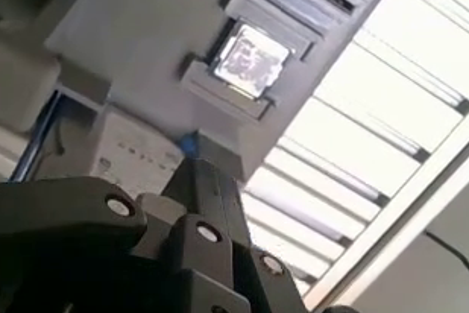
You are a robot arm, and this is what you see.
The square processor — how wide is it in reality (meters)? A rough figure will do. Just the number.

0.04

Give me the depth of the square processor. In meters, please. A rough figure will do. Just the number.

0.34

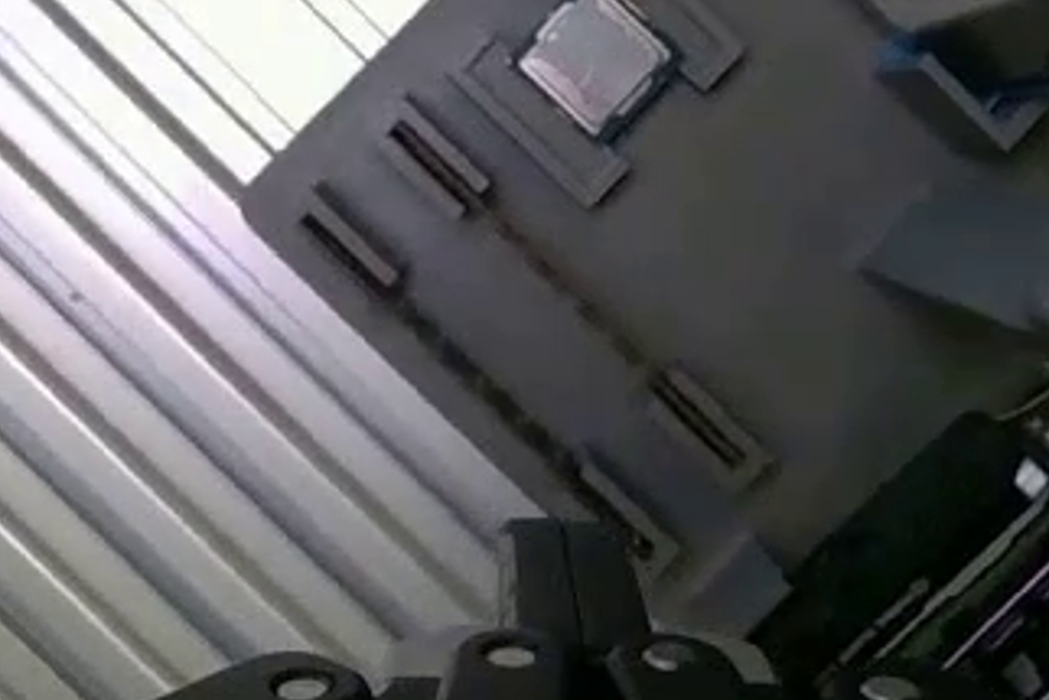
Give me the depth of the square processor. In meters, please. A rough figure will do. Just the number.

0.36

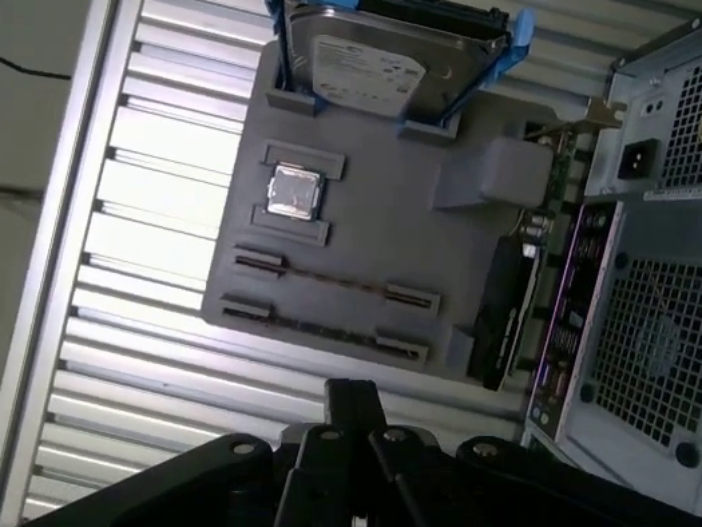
Give me the depth of the square processor. In meters, please. A rough figure will do. Just the number.

0.36

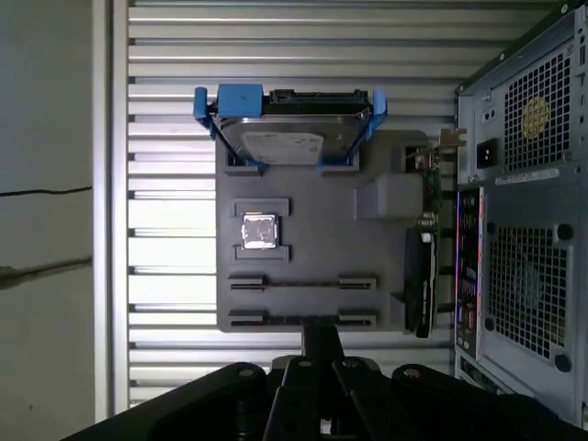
Give me the depth of the square processor. In meters, please. A rough figure will do. Just the number.

0.36

